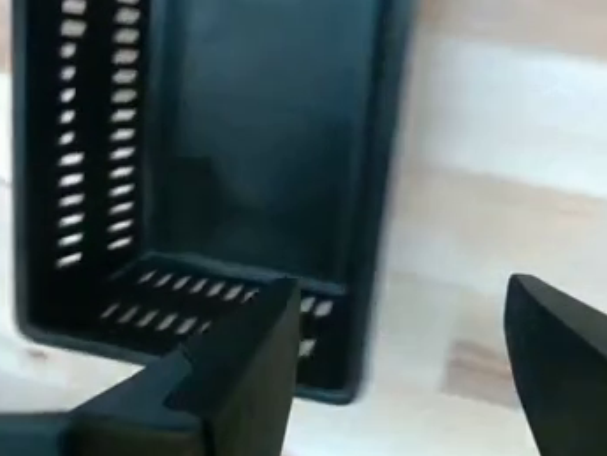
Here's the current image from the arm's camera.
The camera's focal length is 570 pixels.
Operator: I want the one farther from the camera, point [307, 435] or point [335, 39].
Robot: point [307, 435]
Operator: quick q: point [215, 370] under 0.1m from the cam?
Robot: yes
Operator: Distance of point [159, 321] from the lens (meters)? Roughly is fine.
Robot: 0.20m
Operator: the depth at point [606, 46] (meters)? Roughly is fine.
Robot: 0.19m
